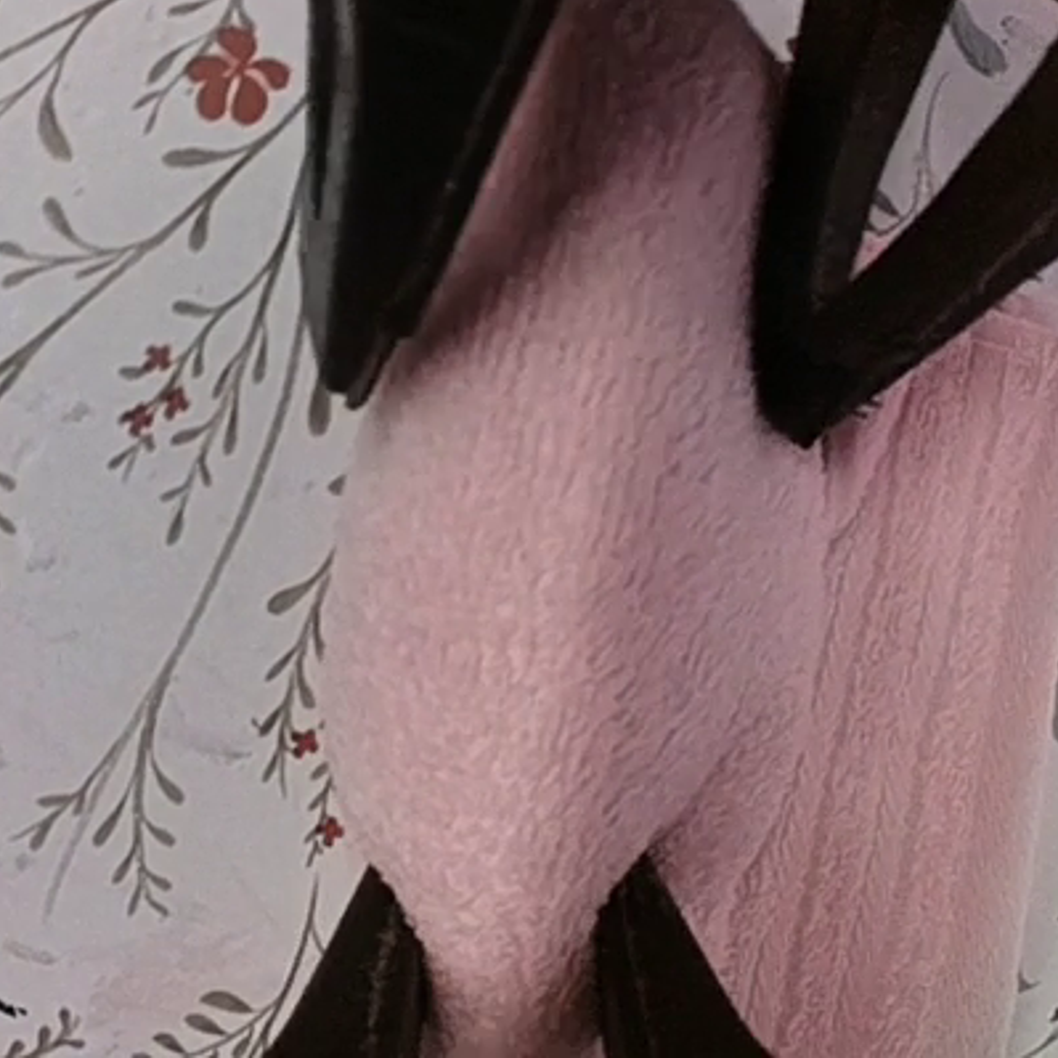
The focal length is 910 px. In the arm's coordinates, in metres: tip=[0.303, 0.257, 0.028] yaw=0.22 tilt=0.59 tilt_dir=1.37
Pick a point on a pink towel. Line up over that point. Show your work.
Pink towel: pixel (629, 627)
Spot straight below the gripper: (511, 879)
Gap right in the image ≈ 0.005 m
Gap up in the image ≈ 0.032 m
Image right, in the arm's axes = (cos(yaw), sin(yaw)) = (cos(0.22), sin(0.22)) = (0.976, 0.218)
Image up, in the arm's axes = (-sin(yaw), cos(yaw)) = (-0.218, 0.976)
Move = gap right × image right + gap up × image up = 0.005 × (0.976, 0.218) + 0.032 × (-0.218, 0.976) = (-0.002, 0.032) m
Goal = tip + move = (0.303, 0.257) + (-0.002, 0.032) = (0.301, 0.289) m
Length of the move = √((-0.002)² + 0.032²) = 0.032 m
Lined up to begin with (within 0.02 m)? 0.032 ≥ 0.02, so no
